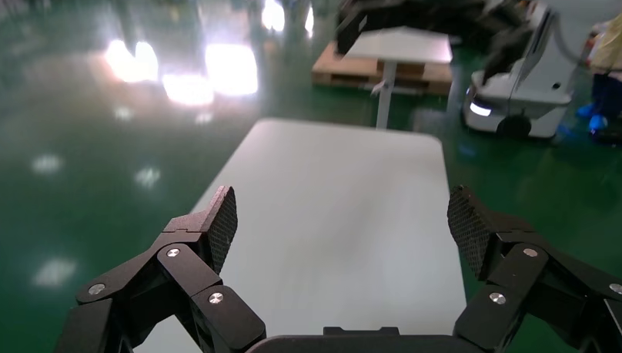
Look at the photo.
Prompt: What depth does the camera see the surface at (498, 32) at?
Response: 24 centimetres

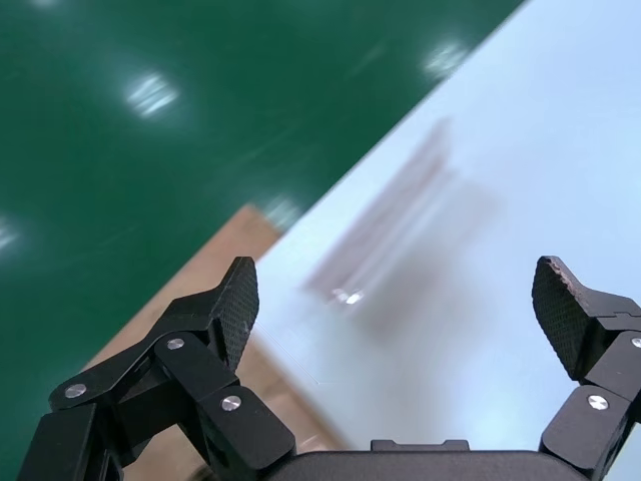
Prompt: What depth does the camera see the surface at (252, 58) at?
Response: 43 centimetres

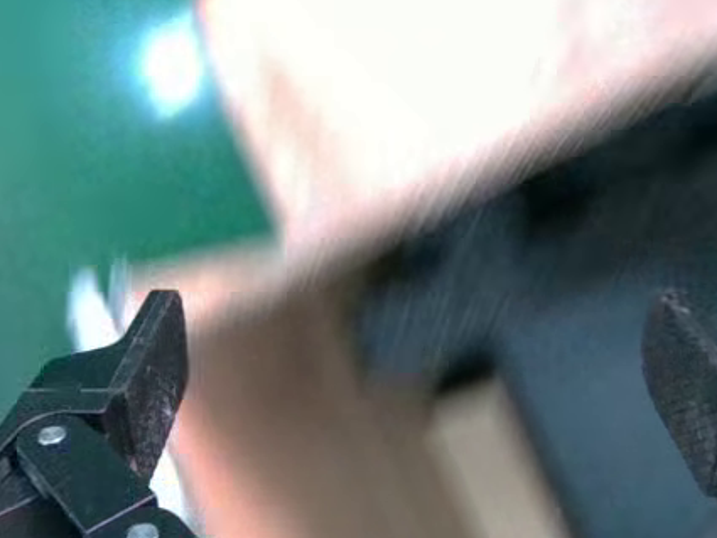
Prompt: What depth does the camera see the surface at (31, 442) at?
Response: 11 centimetres

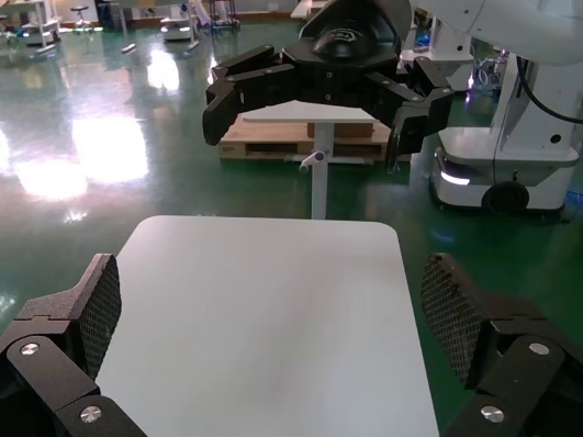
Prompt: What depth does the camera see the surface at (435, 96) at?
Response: 28 centimetres

